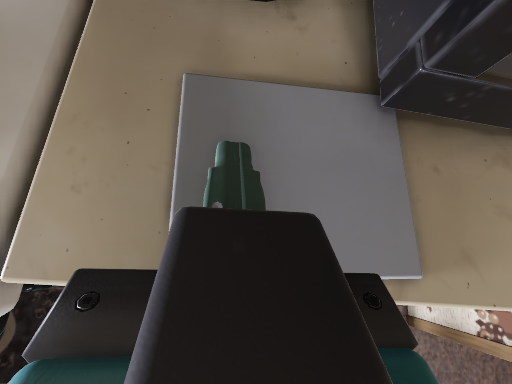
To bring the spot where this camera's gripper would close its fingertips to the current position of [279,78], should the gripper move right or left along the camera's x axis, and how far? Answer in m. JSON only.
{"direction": "right", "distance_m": 0.038}

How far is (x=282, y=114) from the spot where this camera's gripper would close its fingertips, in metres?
0.072

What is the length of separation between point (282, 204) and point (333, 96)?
0.116 metres

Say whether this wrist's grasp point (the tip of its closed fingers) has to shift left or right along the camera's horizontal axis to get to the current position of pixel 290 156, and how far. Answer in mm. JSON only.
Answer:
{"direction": "right", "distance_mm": 44}

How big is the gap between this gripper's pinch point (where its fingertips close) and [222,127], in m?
0.044

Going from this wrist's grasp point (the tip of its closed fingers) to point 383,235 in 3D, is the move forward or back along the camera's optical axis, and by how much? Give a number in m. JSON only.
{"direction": "forward", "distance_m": 0.031}

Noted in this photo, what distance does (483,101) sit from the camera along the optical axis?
0.205 meters

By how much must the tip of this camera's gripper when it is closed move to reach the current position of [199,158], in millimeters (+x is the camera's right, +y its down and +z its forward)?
(-28, 0, 23)

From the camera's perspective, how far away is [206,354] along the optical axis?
0.028 m

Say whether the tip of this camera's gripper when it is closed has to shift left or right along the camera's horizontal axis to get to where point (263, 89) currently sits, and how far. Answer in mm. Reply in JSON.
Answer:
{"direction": "right", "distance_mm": 22}

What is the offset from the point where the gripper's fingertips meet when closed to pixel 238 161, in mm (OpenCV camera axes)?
(6, 9, -27)

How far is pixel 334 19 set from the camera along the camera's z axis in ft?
0.858

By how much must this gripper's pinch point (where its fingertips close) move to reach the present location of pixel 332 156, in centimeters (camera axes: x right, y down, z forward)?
(8.1, -0.4, 4.3)

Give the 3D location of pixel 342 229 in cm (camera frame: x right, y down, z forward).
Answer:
(6.9, 3.0, 19.3)

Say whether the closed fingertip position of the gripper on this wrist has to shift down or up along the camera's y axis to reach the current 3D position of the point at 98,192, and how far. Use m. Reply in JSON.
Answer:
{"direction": "down", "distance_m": 0.027}

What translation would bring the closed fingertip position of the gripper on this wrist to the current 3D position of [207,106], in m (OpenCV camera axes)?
(-0.025, -0.045, 0.036)

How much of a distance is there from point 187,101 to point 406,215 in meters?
0.207

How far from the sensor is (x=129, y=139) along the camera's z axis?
192mm

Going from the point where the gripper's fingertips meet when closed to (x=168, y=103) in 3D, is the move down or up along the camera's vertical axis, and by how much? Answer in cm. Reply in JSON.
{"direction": "up", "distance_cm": 4.8}
